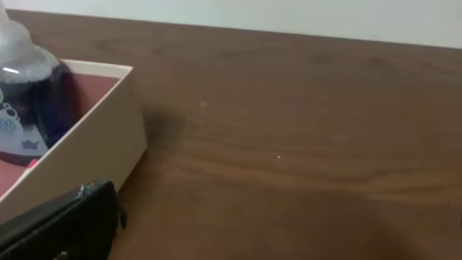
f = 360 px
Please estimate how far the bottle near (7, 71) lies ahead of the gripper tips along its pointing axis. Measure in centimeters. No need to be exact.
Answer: 17 centimeters
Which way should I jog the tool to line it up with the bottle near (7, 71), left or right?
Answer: left
